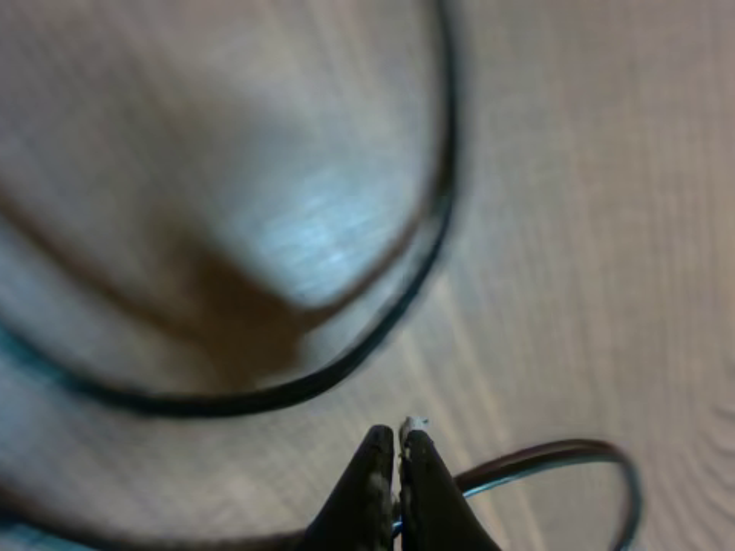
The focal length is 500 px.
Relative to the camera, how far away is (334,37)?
0.097 metres

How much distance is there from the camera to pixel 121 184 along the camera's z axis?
91 mm

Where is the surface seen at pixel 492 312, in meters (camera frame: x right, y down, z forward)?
(0.035, 0.010, 0.137)

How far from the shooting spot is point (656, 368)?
0.589 feet

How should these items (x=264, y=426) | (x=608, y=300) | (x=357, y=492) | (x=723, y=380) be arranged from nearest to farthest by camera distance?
1. (x=357, y=492)
2. (x=264, y=426)
3. (x=608, y=300)
4. (x=723, y=380)

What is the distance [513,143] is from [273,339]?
7.4 centimetres

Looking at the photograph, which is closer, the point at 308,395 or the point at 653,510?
the point at 308,395

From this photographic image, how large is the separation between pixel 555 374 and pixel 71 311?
0.435ft

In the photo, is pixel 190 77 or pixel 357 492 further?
pixel 190 77

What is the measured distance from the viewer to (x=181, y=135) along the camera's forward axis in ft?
0.302

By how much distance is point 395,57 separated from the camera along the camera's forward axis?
10.2 centimetres

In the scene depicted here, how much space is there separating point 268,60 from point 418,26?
0.106ft

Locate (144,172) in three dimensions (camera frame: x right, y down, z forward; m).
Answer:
(-0.040, -0.018, 0.092)

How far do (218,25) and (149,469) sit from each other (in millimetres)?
92

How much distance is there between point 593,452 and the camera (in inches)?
7.11

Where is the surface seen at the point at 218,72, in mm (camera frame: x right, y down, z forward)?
(-27, -36, 91)

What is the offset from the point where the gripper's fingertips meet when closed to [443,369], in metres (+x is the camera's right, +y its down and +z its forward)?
(0.015, -0.008, 0.041)

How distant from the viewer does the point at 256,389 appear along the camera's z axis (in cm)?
11.6

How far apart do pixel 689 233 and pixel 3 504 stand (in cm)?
19.9

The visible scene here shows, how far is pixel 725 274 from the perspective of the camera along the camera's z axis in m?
0.178

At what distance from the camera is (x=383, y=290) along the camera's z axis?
120 millimetres

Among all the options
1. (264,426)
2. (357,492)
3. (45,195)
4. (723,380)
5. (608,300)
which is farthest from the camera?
(723,380)

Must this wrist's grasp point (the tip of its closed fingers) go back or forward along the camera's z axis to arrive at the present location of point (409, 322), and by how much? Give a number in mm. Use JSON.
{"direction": "forward", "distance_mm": 31}

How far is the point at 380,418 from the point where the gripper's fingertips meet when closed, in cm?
3.9

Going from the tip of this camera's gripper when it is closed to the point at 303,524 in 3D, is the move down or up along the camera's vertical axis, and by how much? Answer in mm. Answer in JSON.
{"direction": "down", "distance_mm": 33}

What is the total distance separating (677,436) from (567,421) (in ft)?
0.251

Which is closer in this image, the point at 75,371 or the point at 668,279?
the point at 75,371
